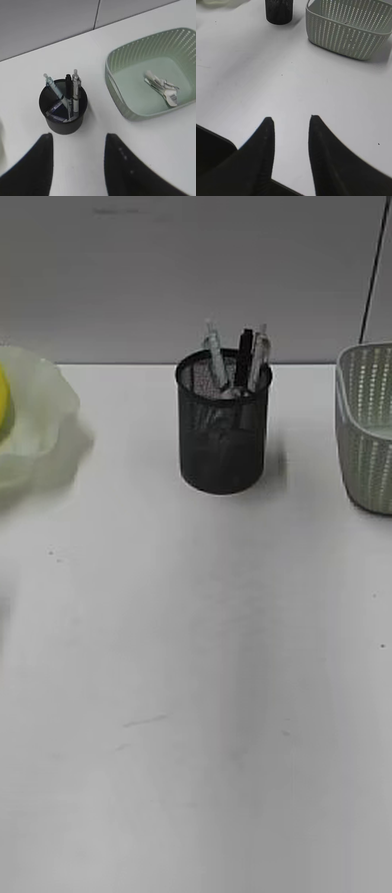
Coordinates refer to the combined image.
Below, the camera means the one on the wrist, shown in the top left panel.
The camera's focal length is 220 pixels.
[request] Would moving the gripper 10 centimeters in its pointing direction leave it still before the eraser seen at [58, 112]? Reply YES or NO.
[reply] YES
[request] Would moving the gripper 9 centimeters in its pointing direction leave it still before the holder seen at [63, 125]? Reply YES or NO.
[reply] YES
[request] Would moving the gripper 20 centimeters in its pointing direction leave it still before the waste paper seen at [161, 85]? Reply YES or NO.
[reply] YES
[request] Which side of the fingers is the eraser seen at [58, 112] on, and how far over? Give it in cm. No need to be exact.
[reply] left: 3 centimeters
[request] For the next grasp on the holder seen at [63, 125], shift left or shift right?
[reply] left
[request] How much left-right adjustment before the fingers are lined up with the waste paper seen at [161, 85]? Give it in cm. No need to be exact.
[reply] right: 18 centimeters
